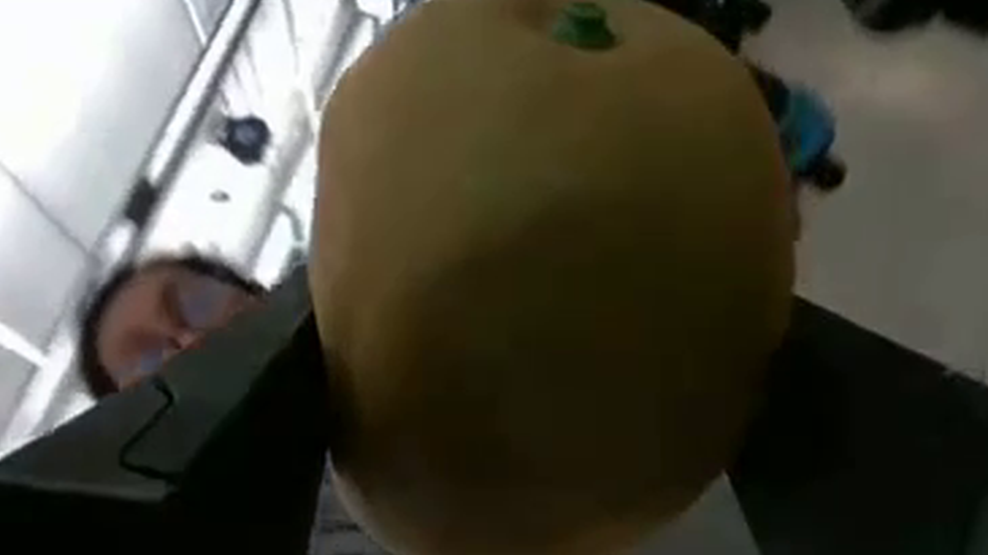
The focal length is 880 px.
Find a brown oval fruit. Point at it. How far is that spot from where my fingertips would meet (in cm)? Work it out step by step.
Where the fingertips would meet: pixel (511, 300), depth ≈ 10.9 cm
Brown oval fruit: pixel (550, 266), depth ≈ 7.7 cm
Ahead = object depth - fingertip depth = 7.7 - 10.9 = -3.2 cm
Right of the fingertips ≈ 0.0 cm
Down from the fingertips ≈ -0.8 cm
Straight-line distance = √(ahead² + right² + down²) = √((-3.2)² + 0.0² + (-0.8)²) = 3.3 cm
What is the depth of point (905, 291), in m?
2.861
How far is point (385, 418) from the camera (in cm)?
8.2
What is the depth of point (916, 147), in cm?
312.4
